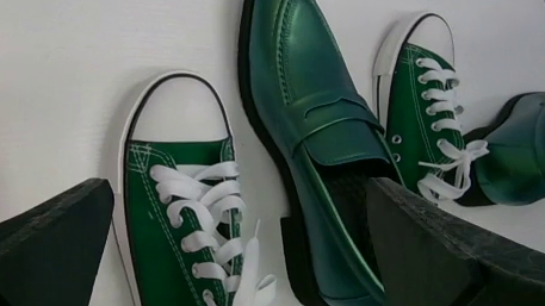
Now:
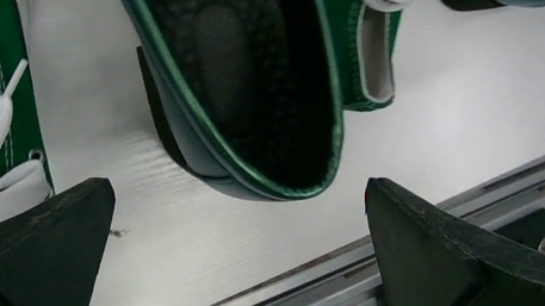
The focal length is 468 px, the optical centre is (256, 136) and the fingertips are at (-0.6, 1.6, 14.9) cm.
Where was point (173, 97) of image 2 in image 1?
[332, 238]
